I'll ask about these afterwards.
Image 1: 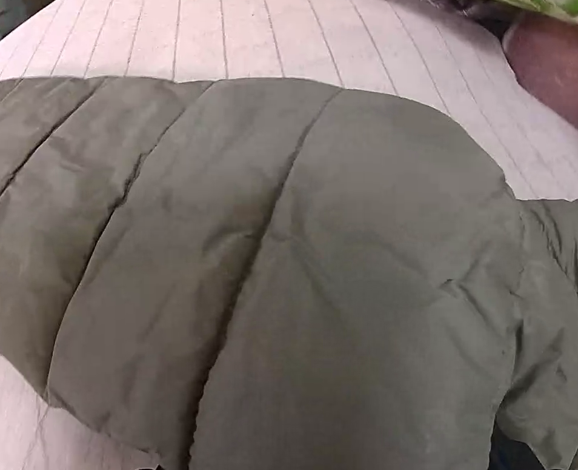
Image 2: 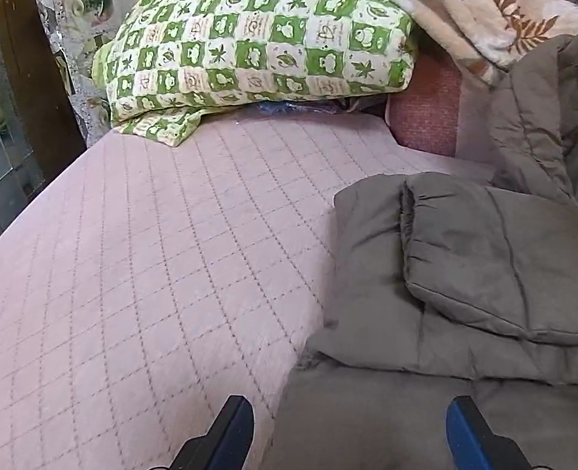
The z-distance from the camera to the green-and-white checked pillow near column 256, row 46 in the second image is 42.5cm.
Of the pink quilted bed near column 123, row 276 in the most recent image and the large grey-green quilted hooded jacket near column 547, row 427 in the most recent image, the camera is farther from the pink quilted bed.
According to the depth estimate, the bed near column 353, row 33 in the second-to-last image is 25.2cm from the camera.
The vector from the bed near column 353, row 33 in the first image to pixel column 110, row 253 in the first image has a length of 23.0cm.
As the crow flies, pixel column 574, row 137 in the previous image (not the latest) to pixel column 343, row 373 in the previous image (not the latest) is 32.1cm.
